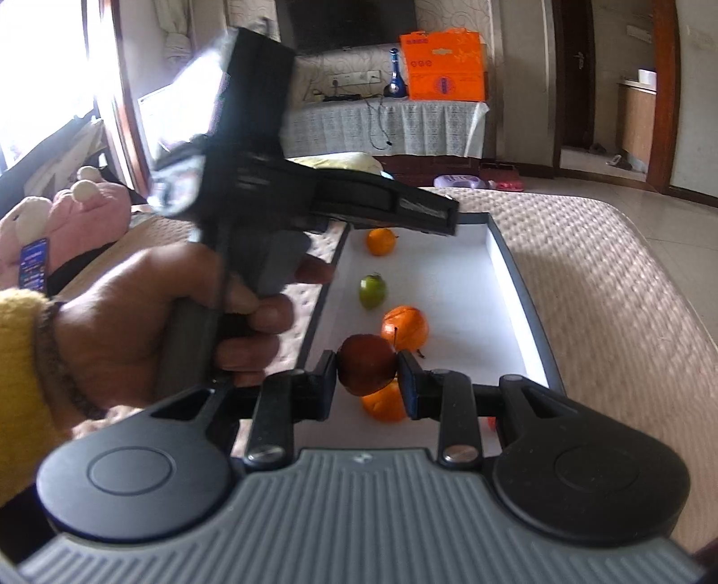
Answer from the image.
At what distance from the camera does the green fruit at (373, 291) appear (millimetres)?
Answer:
313
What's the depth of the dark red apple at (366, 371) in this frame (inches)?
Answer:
4.8
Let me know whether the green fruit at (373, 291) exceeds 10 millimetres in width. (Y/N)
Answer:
Y
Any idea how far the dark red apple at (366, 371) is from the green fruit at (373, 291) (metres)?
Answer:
0.193
